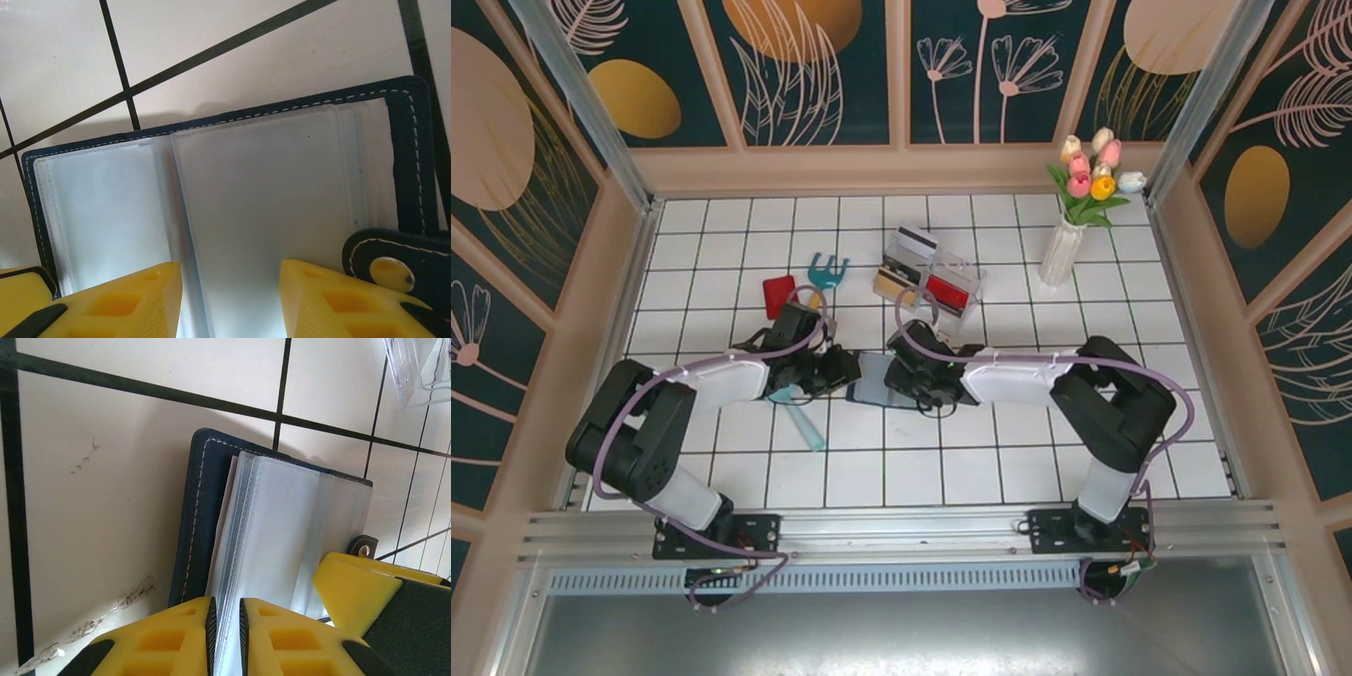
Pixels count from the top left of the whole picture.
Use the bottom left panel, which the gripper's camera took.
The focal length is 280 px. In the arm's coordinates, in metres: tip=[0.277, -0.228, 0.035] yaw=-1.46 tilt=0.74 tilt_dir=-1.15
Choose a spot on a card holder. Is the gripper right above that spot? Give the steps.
Card holder: at (282, 521)
Where the gripper would land: (200, 590)
Gap right in the image ~ 0.046 m
Gap up in the image ~ 0.019 m
Image right, in the arm's axes = (cos(yaw), sin(yaw)) = (cos(-1.46), sin(-1.46)) = (0.111, -0.994)
Image up, in the arm's axes = (-sin(yaw), cos(yaw)) = (0.994, 0.111)
Move = gap right * image right + gap up * image up = 0.046 * (0.111, -0.994) + 0.019 * (0.994, 0.111) = (0.024, -0.044) m
New position = tip + move = (0.277, -0.228) + (0.024, -0.044) = (0.301, -0.272) m
Length of the move = sqrt(0.024**2 + (-0.044)**2) = 0.050 m
Lined up (within 0.02 m)? 0.050 >= 0.02, so no
